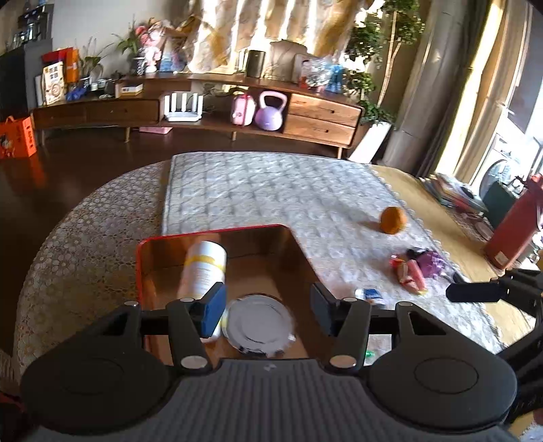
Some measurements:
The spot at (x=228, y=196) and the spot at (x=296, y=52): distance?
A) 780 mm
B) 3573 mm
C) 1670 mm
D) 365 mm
C
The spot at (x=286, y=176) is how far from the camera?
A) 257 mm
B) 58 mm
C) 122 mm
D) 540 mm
D
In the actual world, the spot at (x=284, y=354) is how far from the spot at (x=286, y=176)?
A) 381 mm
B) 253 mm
A
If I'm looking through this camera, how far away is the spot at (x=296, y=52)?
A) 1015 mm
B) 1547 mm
B
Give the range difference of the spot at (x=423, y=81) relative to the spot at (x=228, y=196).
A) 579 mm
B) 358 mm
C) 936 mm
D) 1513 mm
C
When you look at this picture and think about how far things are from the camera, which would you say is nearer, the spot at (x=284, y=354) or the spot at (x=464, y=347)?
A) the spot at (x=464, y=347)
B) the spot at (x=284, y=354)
A
